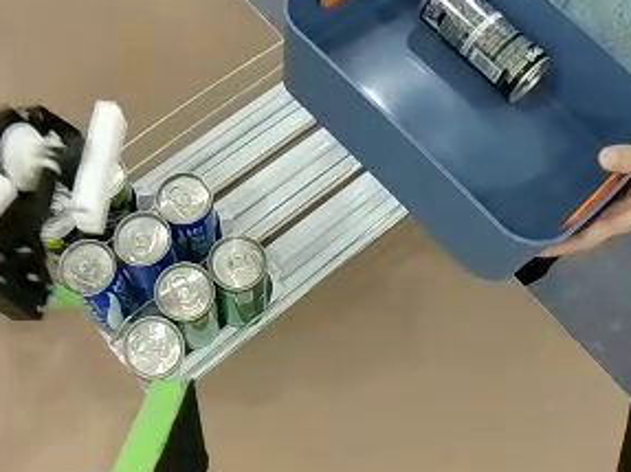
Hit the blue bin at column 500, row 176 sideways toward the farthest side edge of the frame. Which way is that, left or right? Left.
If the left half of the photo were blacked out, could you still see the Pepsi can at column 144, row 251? No.
